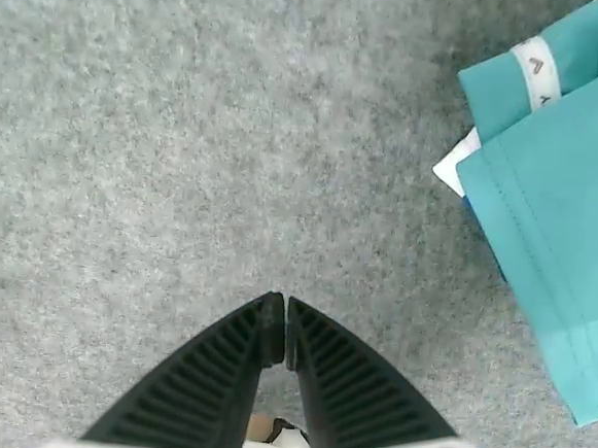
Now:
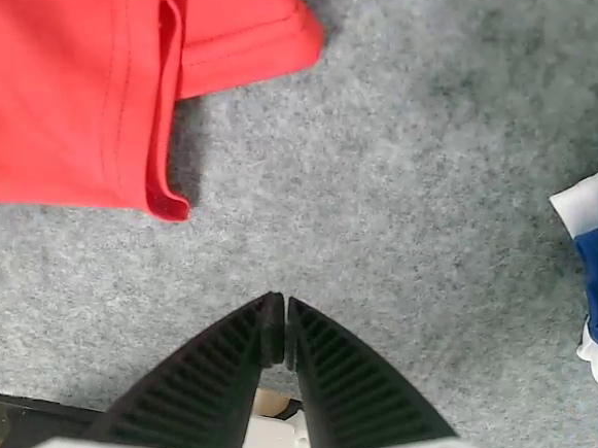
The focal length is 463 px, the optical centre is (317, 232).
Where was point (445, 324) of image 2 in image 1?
[389, 313]
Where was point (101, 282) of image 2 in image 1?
[67, 341]
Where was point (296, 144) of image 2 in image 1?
[193, 175]
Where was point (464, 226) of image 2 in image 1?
[369, 213]
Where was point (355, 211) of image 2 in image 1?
[265, 223]
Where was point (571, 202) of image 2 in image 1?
[453, 167]
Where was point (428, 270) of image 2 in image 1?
[352, 263]
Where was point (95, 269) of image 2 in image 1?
[59, 329]
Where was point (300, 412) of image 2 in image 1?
[284, 429]
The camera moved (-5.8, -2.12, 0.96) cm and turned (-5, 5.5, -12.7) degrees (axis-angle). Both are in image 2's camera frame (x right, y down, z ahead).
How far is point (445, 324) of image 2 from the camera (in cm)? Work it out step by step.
Match in image 1: (389, 313)
Lens distortion: small
Corrected for the turn = (389, 313) rotated by (5, -5.5, 12.7) degrees = (329, 280)
Shift in x = 329 − 445 = -116 px
Pixels from centre = 329 − 317 = 12 px
Depth = (focal length × move right − pixels from centre × move ahead) ÷ shift = (463 × (-5.8) − 12 × 0.96) ÷ (-116) = (-2685.4 − 11.52) ÷ (-116) = -2696.92 ÷ (-116) = 23.2 cm
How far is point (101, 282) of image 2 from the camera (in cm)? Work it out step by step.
Match in image 1: (67, 341)
Lens distortion: small
Corrected for the turn = (67, 341) rotated by (5, -5.5, 12.7) degrees = (-5, 240)
Shift in x = -5 − 101 = -106 px
Pixels from centre = -5 − 317 = -322 px
Depth = (focal length × move right − pixels from centre × move ahead) ÷ shift = (463 × (-5.8) − (-322) × 0.96) ÷ (-106) = (-2685.4 − (-309.12)) ÷ (-106) = -2376.28 ÷ (-106) = 22.4 cm
